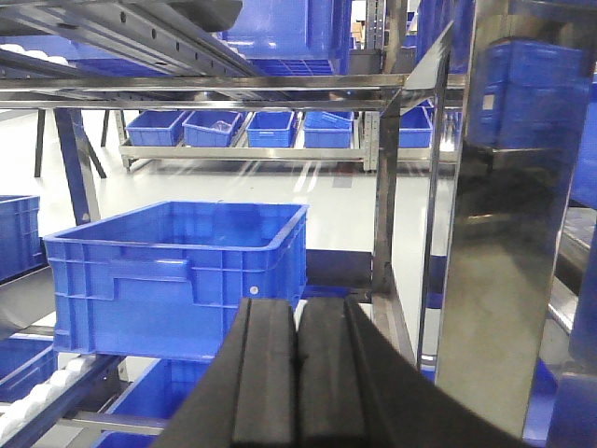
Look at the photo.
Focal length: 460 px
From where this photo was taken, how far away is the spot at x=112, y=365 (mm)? 708 mm from the camera.
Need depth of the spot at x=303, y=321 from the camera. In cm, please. Approximately 10.3 cm.
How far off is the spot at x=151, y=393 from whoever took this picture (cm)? Roughly 94.1 cm from the viewpoint.
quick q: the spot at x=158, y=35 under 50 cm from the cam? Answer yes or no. Yes.
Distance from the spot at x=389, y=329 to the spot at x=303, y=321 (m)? approx 0.745 m
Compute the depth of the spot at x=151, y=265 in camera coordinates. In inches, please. The depth is 23.2 in.
